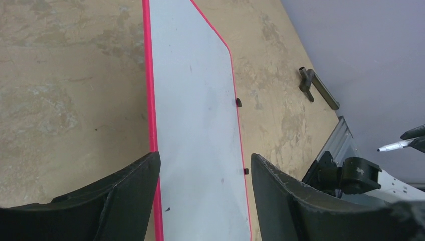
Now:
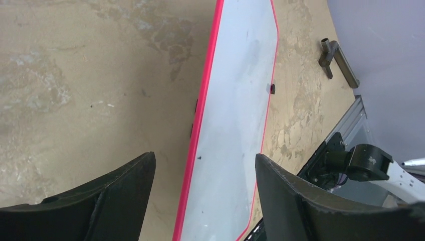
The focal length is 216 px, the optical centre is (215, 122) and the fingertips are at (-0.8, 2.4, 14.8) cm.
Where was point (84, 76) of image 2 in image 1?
[90, 103]
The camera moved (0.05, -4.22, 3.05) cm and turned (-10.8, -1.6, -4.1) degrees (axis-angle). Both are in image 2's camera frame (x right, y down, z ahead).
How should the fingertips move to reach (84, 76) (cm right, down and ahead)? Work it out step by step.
In image 1: (90, 103)
Lens distortion: small
With the camera's turn undone = (90, 103) rotated by (10.8, 1.6, 4.1) degrees = (96, 52)
Parallax in y = 52 - 76 = -24 px
Pixels from centre = 52 - 122 = -70 px
Depth = (focal length * move down - pixels from centre * move ahead) / parallax = (216 * (-4.22) - (-70) * 3.05) / (-24) = (-911.52 - (-213.5)) / (-24) = -698.02 / (-24) = 29.1 cm
Right of the camera ~ -17.9 cm
Down from the camera ~ -6.3 cm
From the fingertips = (right, down, depth) - fingertips = (-17.9, -6.3, 29.1) - (-0.8, 2.4, 14.8) = (-17.1, -8.7, 14.3) cm
Is that point where the fingertips would close? no
